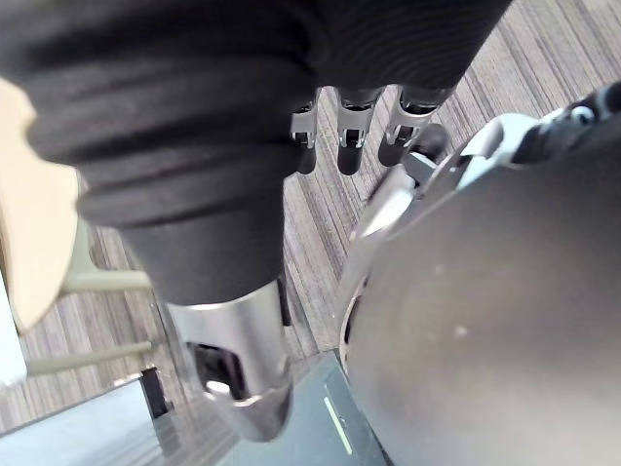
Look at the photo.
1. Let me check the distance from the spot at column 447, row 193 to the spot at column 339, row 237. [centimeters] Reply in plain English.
The real-world distance between the spot at column 447, row 193 and the spot at column 339, row 237 is approximately 54.4 cm.
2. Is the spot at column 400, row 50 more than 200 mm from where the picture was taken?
No
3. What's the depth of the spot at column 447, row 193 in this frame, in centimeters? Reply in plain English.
Measured from the camera, the spot at column 447, row 193 is 9.2 cm away.
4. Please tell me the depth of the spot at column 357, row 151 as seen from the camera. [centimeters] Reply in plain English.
Relative to the camera, the spot at column 357, row 151 sits at a depth of 19.0 cm.
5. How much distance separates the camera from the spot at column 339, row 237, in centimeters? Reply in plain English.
Along the camera's viewing axis, the spot at column 339, row 237 is 63.5 cm out.
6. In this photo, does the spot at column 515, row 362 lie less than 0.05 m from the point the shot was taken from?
No
